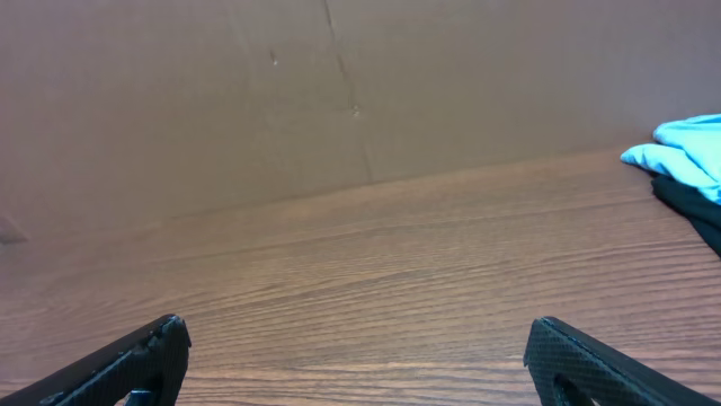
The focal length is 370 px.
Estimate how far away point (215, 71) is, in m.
0.575
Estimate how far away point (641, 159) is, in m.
0.473
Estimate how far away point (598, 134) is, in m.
0.551
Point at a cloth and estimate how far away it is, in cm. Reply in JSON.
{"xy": [682, 197], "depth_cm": 38.6}
